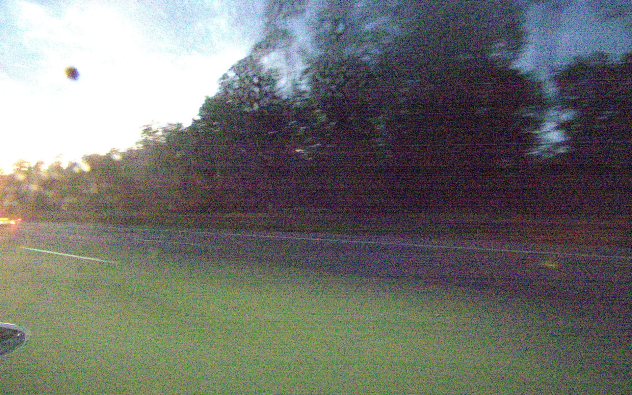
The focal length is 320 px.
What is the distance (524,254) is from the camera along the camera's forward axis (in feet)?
32.1

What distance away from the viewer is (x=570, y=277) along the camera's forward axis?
22.0 feet

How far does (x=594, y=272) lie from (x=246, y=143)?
44.1 m

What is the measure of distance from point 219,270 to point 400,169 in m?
43.5

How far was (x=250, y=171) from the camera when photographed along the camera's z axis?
155 ft

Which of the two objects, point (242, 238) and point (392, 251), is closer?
point (392, 251)

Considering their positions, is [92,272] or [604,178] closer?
[92,272]

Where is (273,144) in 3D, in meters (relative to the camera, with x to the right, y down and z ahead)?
(-6.29, -8.34, 47.40)

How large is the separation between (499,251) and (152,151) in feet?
207

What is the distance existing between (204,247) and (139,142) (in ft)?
205

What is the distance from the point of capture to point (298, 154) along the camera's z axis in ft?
134

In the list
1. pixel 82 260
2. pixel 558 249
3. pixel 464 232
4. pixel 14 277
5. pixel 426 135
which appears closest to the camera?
pixel 14 277

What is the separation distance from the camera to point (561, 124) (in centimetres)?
5321

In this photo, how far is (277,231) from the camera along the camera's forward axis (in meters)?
18.9

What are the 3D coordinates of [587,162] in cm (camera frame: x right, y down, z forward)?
(4491, -661, 5361)

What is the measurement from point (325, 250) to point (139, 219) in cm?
2412

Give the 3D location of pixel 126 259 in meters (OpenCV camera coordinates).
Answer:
(-5.39, 1.52, 9.18)

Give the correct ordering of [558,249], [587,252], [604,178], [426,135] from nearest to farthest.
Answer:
[587,252] → [558,249] → [426,135] → [604,178]

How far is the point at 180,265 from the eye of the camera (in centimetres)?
825

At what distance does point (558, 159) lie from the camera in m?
54.6

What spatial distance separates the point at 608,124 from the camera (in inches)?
2067

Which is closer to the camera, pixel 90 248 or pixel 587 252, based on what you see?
pixel 587 252

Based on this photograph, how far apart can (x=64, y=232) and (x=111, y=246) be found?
9.95 metres
